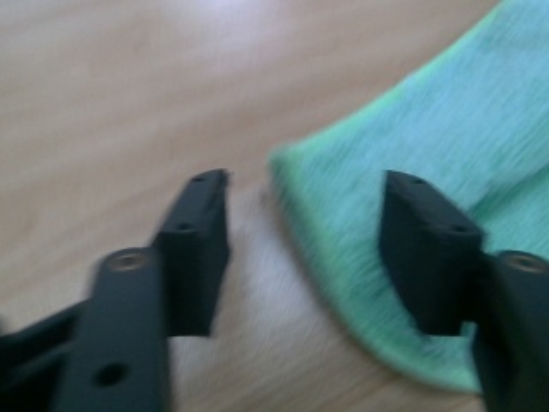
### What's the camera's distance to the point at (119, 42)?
16.6 cm

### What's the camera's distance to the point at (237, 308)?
11.8 cm

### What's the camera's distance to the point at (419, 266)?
8.4 cm

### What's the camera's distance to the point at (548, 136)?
12.0 cm

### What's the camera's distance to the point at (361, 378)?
10.9 cm

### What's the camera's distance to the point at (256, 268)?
12.3 cm

